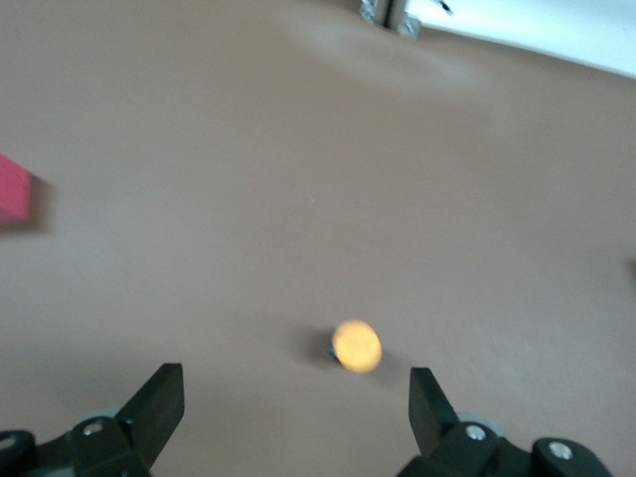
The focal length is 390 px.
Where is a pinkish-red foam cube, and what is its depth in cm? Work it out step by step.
Position in the image: (14, 178)
Opposite edges: (15, 163), (15, 222)
Size in pixels = 222 - 163 = 59 px
Actual size ≈ 6.4 cm
Depth = focal length * actual size / size in pixels = 390 * 6.4 / 59 = 42.3 cm
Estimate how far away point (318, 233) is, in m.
0.425
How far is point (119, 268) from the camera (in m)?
0.408
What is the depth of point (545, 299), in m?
0.409
